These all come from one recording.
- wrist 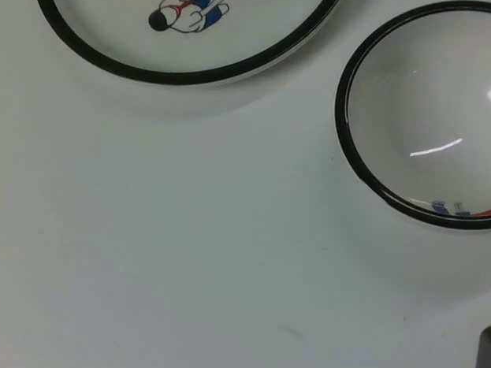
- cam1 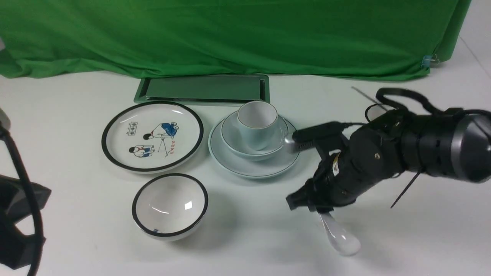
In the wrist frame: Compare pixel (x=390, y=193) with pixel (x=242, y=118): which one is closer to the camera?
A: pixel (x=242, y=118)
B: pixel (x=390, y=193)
B: pixel (x=390, y=193)
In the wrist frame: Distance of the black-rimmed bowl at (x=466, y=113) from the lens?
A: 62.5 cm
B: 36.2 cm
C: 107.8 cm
B: 36.2 cm
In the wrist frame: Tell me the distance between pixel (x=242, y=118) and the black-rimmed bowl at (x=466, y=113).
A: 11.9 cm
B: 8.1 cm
A: 11.9 cm
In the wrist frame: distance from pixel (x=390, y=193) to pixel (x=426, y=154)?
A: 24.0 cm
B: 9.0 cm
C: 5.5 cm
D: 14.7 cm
C: 5.5 cm
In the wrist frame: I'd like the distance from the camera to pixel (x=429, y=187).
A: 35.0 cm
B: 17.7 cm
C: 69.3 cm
A: 35.0 cm
